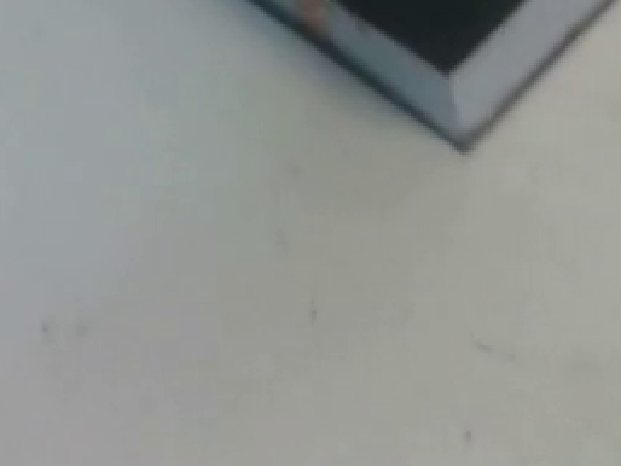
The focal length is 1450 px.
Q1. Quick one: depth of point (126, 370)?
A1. 0.404 meters

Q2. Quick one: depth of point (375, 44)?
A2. 0.410 meters

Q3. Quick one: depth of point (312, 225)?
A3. 0.415 meters

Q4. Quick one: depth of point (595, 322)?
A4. 0.385 meters

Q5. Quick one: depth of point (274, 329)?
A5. 0.402 meters

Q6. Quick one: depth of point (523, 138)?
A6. 0.414 meters

